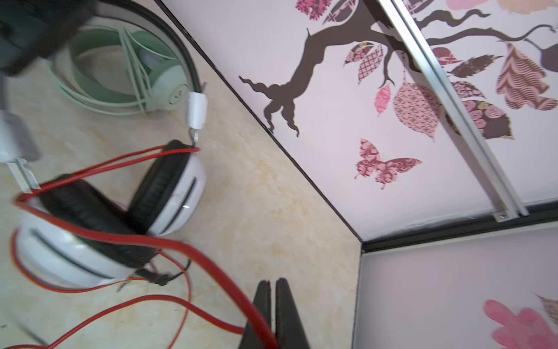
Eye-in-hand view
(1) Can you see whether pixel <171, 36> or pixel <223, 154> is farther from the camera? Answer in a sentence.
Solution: I'd go with pixel <223, 154>.
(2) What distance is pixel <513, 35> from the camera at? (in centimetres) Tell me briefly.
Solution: Maybe 40.9 centimeters.
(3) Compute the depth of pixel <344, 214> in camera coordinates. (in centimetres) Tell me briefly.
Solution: 81.7 centimeters, roughly.
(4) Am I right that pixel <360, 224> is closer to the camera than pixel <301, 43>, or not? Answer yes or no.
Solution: No.
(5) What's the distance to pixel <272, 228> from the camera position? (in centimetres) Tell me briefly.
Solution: Somewhere near 54.7 centimeters.
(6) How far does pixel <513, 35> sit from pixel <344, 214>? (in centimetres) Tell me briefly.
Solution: Close to 59.2 centimeters.
